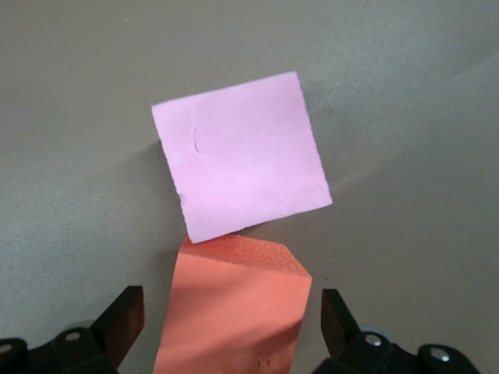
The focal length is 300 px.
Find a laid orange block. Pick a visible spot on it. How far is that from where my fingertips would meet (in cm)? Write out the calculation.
Where the fingertips would meet: pixel (233, 304), depth ≈ 16.4 cm
Laid orange block: pixel (242, 287), depth ≈ 12.8 cm
Forward = object depth - fingertip depth = 12.8 - 16.4 = -3.6 cm
Right of the fingertips ≈ 0.6 cm
Down from the fingertips ≈ -2.1 cm
Straight-line distance = √(forward² + right² + down²) = √((-3.6)² + 0.6² + (-2.1)²) = 4.2 cm
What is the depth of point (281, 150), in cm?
12.8
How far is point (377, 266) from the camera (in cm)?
19.8
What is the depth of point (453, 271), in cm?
20.3
